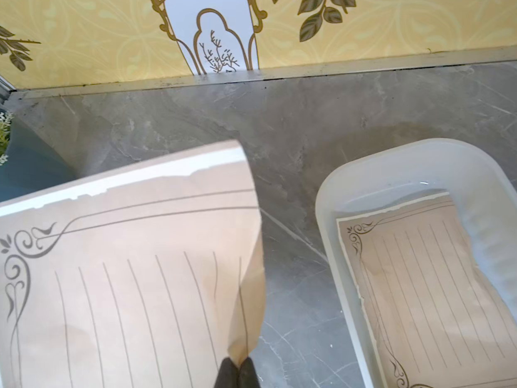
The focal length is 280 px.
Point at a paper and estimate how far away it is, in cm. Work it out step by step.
Position in the image: (453, 358)
Opposite edges: (370, 330), (496, 291)
Span in the image = √((496 − 370)² + (330 − 291)²) = 132 px
True span ≈ 12.6 cm
Distance from the camera = focal length × true span / span in the image = 280 × 12.6 / 132 = 26.7 cm
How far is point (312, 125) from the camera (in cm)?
39.5
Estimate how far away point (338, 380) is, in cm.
28.4
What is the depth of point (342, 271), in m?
0.320
